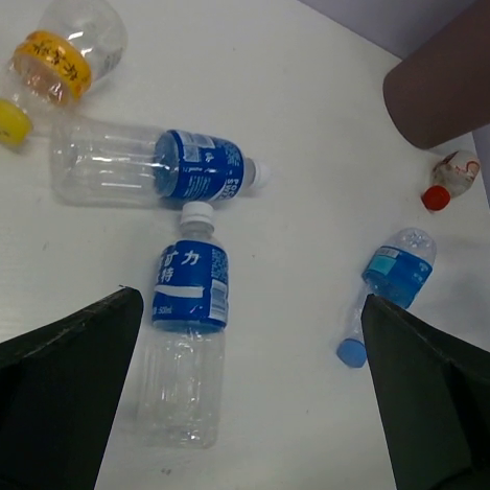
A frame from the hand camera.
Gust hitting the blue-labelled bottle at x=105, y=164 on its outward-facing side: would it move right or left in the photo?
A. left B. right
B
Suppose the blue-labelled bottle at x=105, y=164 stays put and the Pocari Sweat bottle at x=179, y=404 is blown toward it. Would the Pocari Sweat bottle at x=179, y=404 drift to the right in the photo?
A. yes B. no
B
